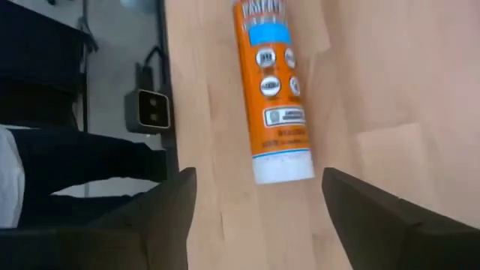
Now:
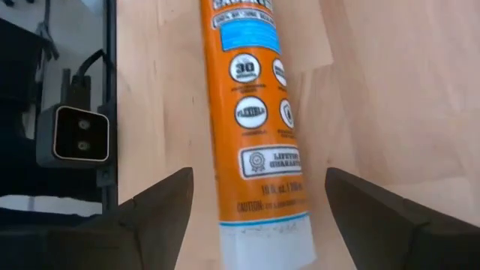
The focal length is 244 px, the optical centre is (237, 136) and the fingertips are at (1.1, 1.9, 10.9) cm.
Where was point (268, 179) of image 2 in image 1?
[282, 127]
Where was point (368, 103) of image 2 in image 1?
[353, 76]
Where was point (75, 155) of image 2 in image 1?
[150, 123]
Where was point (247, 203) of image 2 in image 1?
[268, 142]
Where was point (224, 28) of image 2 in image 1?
[251, 30]
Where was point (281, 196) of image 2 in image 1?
[290, 137]
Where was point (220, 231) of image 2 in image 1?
[253, 161]
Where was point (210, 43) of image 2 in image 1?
[242, 40]
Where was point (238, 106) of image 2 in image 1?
[262, 82]
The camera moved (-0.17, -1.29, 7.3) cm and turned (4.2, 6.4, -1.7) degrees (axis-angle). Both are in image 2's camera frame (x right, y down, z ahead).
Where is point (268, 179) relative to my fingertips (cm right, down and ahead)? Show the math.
Match in image 1: (282, 127)
Lens distortion: small
With the camera's turn undone = (282, 127) rotated by (-4.2, -6.4, 1.7) degrees = (254, 146)
Disparity in y = 146 - 179 = -33 px
Pixels from centre = 146 - 136 = 10 px
Depth = (focal length * move down - pixels from centre * move ahead) / disparity = (244 * (-1.29) - 10 * 7.3) / (-33) = (-314.76 - 73) / (-33) = -387.76 / (-33) = 11.8 cm
Right of the camera = (x - centre x) * depth / focal length = (268 - 237) * 11.8 / 244 = 1.5 cm
Down from the camera = (y - centre y) * depth / focal length = (179 - 136) * 11.8 / 244 = 2.1 cm
Offset = (right, down, depth) - fingertips = (1.5, 2.1, 11.8) - (1.1, 1.9, 10.9) = (0.4, 0.2, 0.9) cm
Between the fingers? maybe
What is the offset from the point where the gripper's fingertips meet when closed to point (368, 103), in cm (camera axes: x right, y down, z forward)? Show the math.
Match in image 1: (353, 76)
Lens distortion: small
With the camera's turn undone = (353, 76) rotated by (-4.2, -6.4, 1.7) degrees = (321, 100)
Disparity in x = 321 - 368 = -47 px
Pixels from centre = 321 - 237 = 84 px
Depth = (focal length * move right - pixels from centre * move ahead) / disparity = (244 * (-0.17) - 84 * 7.3) / (-47) = (-41.48 - 613.2) / (-47) = -654.68 / (-47) = 13.9 cm
Right of the camera = (x - centre x) * depth / focal length = (368 - 237) * 13.9 / 244 = 7.5 cm
Down from the camera = (y - centre y) * depth / focal length = (103 - 136) * 13.9 / 244 = -1.9 cm
Offset = (right, down, depth) - fingertips = (7.5, -1.9, 13.9) - (1.1, 1.9, 10.9) = (6.4, -3.8, 3.0) cm
Between the fingers? no
